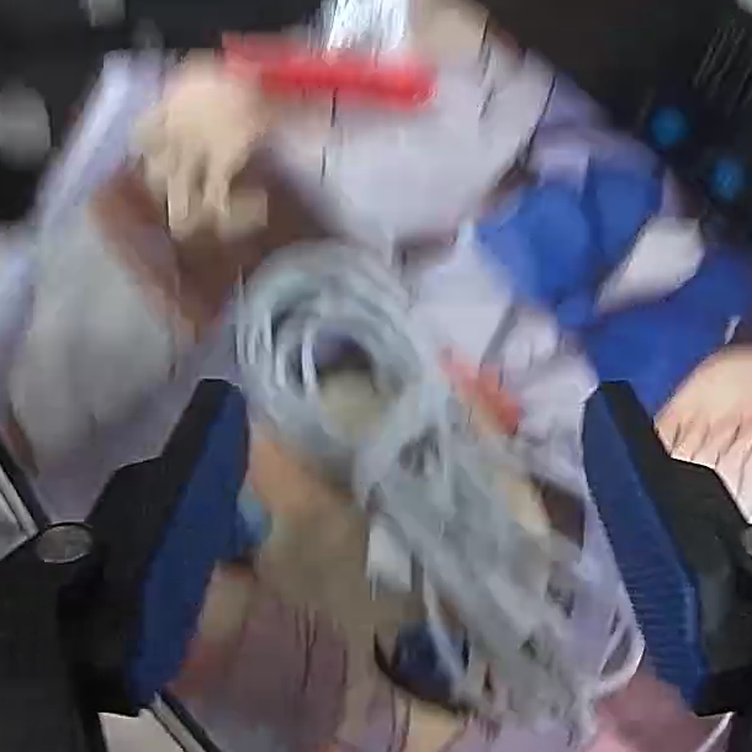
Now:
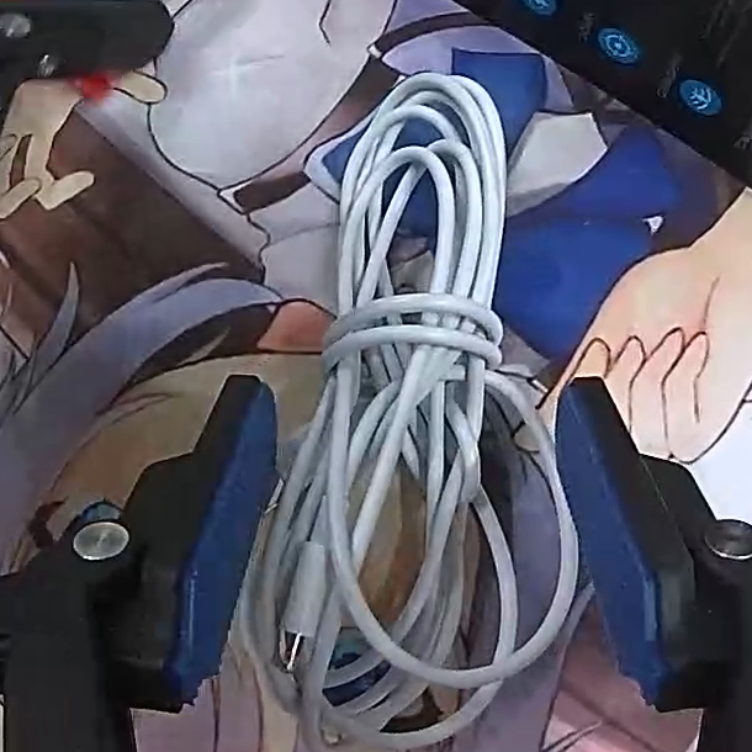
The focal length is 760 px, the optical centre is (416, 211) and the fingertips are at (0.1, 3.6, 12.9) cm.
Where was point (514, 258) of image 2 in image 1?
[616, 340]
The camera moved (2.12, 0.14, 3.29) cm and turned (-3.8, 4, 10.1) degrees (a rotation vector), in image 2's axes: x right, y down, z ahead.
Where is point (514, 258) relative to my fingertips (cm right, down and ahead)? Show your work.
Match in image 1: (616, 340)
Lens distortion: too large to triangulate
Estimated depth ≈ 16.0 cm
Right of the camera = (x − centre x) × depth ÷ focal length = (514 − 416) × 16.0 ÷ 760 = 2.1 cm
Down from the camera = (y − centre y) × depth ÷ focal length = (258 − 211) × 16.0 ÷ 760 = 1.0 cm
Offset = (right, down, depth) − fingertips = (2.1, 1.0, 16.0) − (0.1, 3.6, 12.9) = (2.0, -2.6, 3.1) cm
If I closed now, would that point be between the fingertips? no
